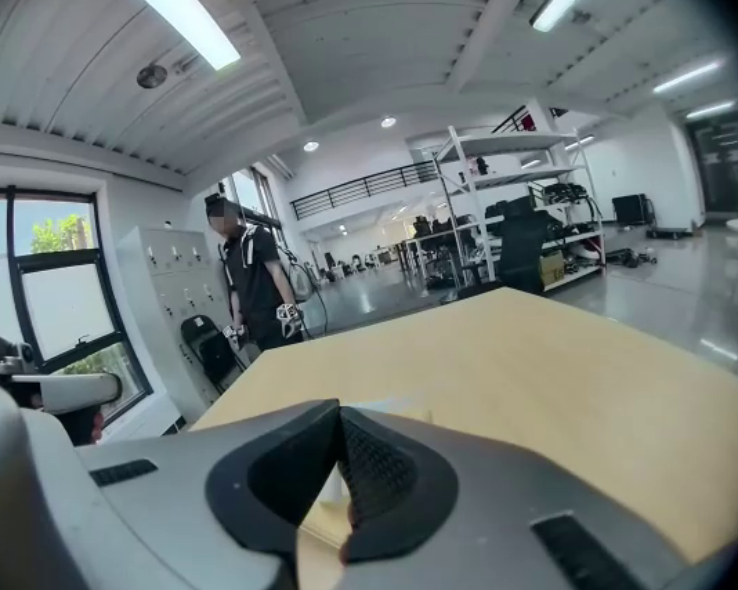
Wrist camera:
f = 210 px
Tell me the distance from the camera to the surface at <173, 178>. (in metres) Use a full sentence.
The surface at <173, 178> sits 1.80 m from the camera.
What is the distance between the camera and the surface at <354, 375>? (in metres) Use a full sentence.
The depth of the surface at <354, 375> is 0.48 m.
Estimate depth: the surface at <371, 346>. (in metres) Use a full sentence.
The scene depth at the surface at <371, 346> is 0.61 m.
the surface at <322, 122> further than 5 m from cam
Nope.
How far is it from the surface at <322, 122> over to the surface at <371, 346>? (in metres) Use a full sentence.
The real-world distance between the surface at <322, 122> and the surface at <371, 346> is approximately 2.57 m.
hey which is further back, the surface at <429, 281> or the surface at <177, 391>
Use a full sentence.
Depth comparison of the surface at <429, 281> and the surface at <177, 391>: the farther is the surface at <429, 281>.
